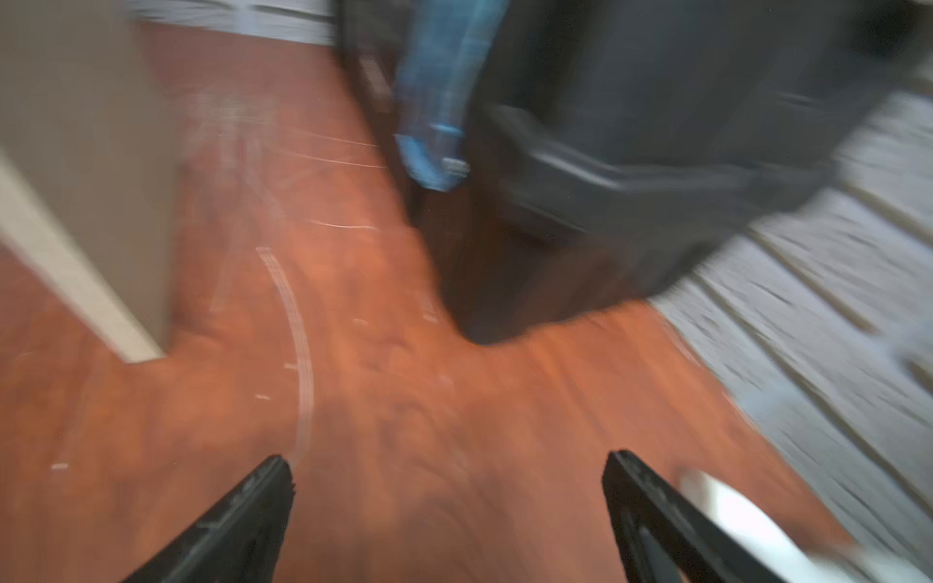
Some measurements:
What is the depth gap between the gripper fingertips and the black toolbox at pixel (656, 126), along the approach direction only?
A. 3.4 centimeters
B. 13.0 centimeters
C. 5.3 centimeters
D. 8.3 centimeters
C
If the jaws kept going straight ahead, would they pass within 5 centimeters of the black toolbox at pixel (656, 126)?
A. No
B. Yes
A
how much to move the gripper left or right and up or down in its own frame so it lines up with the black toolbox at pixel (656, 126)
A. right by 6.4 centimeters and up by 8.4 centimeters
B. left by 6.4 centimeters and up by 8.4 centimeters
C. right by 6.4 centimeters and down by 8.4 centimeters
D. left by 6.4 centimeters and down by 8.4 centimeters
A
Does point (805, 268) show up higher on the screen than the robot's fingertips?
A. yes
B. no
A
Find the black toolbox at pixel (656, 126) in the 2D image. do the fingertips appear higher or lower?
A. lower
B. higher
A
